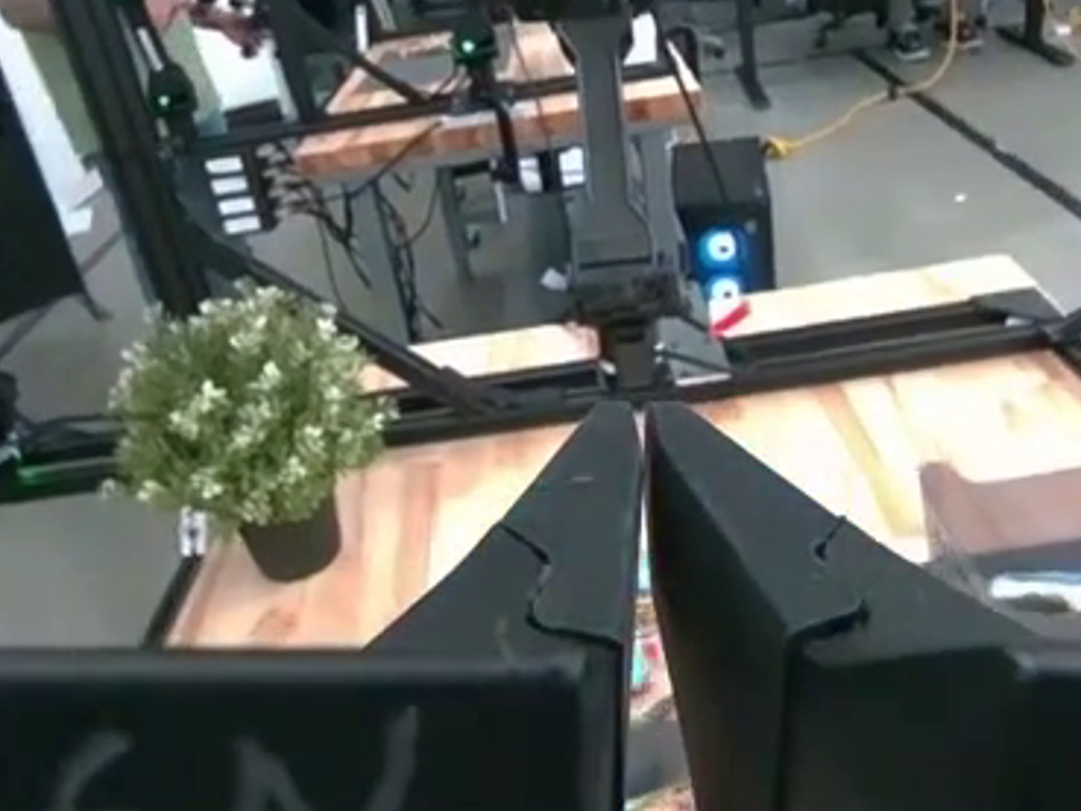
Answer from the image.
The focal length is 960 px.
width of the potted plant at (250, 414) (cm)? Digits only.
17.1

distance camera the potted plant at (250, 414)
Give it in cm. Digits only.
60.3

